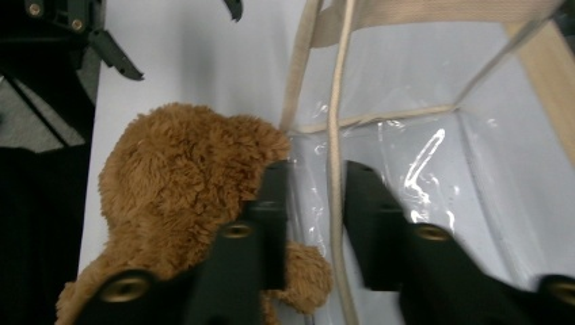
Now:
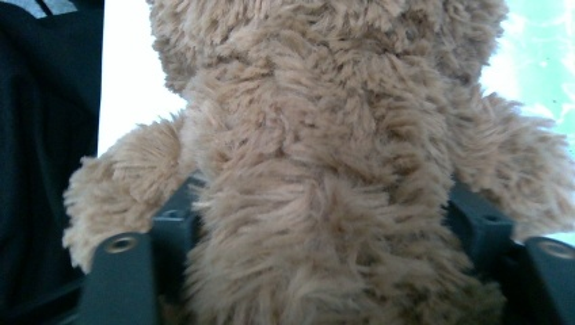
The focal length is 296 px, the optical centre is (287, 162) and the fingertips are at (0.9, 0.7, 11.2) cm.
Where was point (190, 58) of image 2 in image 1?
[115, 221]
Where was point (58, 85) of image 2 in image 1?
[57, 210]
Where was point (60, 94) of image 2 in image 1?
[58, 216]
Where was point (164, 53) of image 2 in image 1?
[106, 217]
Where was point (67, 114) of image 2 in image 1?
[61, 230]
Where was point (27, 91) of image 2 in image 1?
[37, 220]
